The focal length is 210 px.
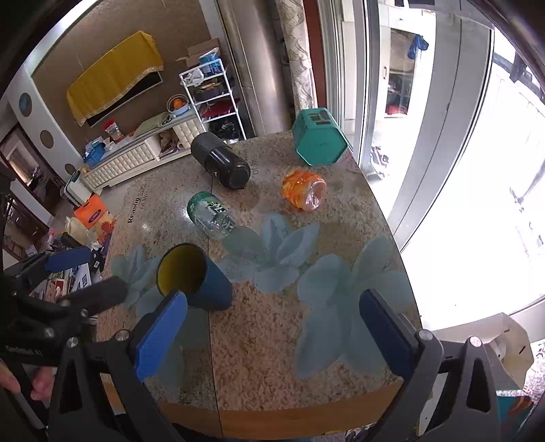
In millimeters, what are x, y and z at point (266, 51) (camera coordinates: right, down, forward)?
(-56, -1271, 1070)

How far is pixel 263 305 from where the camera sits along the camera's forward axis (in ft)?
1.008

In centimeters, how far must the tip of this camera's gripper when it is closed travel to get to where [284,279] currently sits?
20.0

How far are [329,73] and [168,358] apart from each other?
174.2cm

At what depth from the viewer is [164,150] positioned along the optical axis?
6.113 ft

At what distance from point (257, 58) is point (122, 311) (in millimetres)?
1599

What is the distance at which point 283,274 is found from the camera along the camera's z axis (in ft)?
1.075

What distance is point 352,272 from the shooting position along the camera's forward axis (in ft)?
1.012

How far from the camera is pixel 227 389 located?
24.4 cm

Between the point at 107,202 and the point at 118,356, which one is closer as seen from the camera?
the point at 118,356

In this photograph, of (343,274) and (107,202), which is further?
(107,202)

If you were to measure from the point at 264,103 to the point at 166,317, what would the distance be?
1702 mm

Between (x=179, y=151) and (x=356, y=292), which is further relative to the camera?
(x=179, y=151)

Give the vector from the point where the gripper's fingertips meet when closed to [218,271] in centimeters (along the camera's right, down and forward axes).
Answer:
(-7.4, 1.7, 13.7)

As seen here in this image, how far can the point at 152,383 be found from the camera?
10.04 inches

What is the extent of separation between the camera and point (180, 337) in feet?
0.977

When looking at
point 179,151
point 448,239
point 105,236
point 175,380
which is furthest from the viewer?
point 179,151

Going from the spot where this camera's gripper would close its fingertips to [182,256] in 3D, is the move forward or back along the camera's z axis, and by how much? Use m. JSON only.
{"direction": "forward", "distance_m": 0.132}

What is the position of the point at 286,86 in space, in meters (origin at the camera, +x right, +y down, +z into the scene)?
(0.102, -1.172, 1.408)

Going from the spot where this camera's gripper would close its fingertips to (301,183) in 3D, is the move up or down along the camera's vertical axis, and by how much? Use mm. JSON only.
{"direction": "up", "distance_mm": 113}

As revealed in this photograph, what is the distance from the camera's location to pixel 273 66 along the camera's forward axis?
119.1 cm

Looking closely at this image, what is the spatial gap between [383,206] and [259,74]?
4.186 feet

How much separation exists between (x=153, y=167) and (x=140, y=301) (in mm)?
2012

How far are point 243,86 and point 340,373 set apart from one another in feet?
5.792

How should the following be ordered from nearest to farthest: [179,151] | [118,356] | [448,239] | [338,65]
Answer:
[118,356] → [448,239] → [338,65] → [179,151]

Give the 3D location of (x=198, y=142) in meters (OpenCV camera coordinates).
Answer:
(-0.180, -0.209, 0.443)

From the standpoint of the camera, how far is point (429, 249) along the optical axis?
0.670 meters
